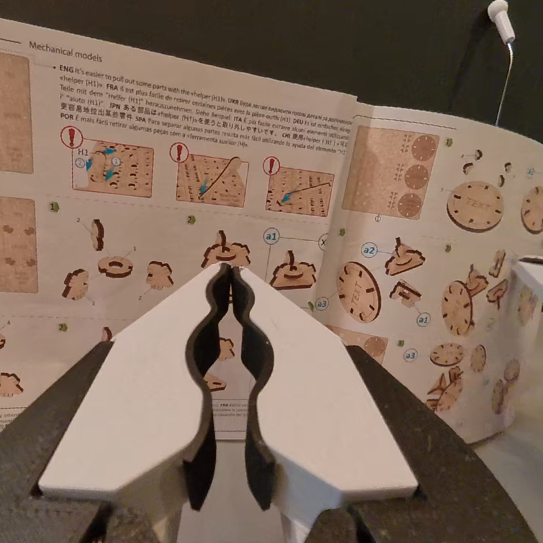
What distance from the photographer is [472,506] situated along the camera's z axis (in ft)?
0.204

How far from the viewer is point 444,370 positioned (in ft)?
0.730

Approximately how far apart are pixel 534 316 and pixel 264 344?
0.226 meters

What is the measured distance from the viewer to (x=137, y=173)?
0.506 feet

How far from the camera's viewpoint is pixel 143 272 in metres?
0.164

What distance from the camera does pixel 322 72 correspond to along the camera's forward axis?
208mm

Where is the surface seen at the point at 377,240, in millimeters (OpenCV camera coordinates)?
(50, -14, 202)

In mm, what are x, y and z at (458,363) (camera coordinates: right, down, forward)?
(101, 52, 226)

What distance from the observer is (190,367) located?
0.279ft

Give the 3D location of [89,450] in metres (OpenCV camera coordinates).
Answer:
(-0.032, 0.032, 0.065)

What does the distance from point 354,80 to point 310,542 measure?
0.214 metres

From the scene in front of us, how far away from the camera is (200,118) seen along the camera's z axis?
158 mm

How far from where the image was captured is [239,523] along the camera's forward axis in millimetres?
166

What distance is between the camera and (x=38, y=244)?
14.7 cm
